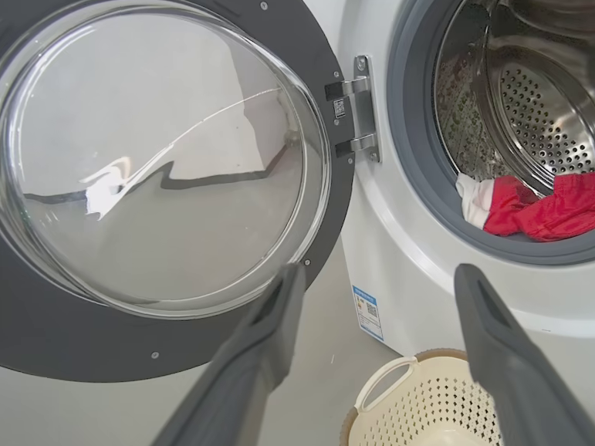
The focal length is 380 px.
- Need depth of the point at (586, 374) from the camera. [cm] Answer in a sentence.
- The distance from the camera to the point at (586, 374) is 35.8 centimetres.
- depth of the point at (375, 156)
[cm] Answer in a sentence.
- In this image, the depth of the point at (375, 156) is roughly 53.8 centimetres.
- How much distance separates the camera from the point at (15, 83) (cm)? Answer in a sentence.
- The estimated depth of the point at (15, 83) from the camera is 34.9 centimetres.
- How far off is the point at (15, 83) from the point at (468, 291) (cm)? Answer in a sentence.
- Between the point at (468, 291) and the point at (15, 83), the distance is 39.7 centimetres.
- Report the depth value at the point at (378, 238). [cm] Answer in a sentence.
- The depth of the point at (378, 238) is 58.6 centimetres.
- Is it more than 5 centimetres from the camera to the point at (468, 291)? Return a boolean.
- true
